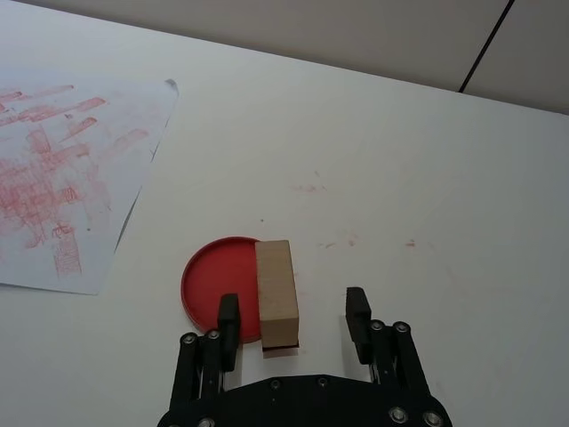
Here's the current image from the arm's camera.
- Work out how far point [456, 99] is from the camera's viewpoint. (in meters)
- 0.348 m
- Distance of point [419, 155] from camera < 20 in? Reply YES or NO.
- YES
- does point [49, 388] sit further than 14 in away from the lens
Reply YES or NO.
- NO
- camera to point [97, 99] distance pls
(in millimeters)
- 284 mm
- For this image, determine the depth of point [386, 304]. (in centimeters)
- 23.4 cm
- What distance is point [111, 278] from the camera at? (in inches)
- 8.6 in
